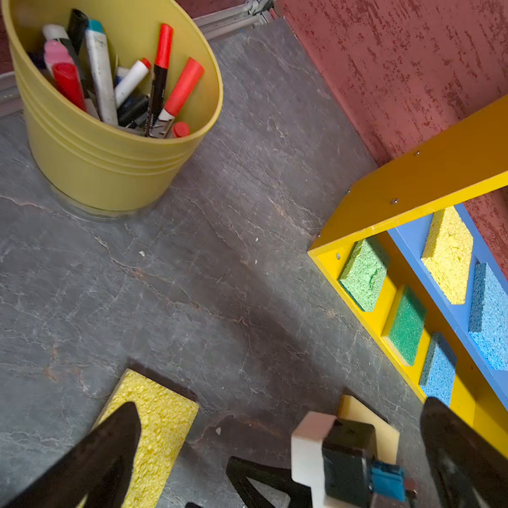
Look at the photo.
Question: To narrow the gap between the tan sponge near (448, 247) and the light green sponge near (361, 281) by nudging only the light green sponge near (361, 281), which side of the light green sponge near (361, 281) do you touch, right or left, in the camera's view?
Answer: left

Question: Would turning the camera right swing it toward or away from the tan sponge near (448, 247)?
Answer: toward

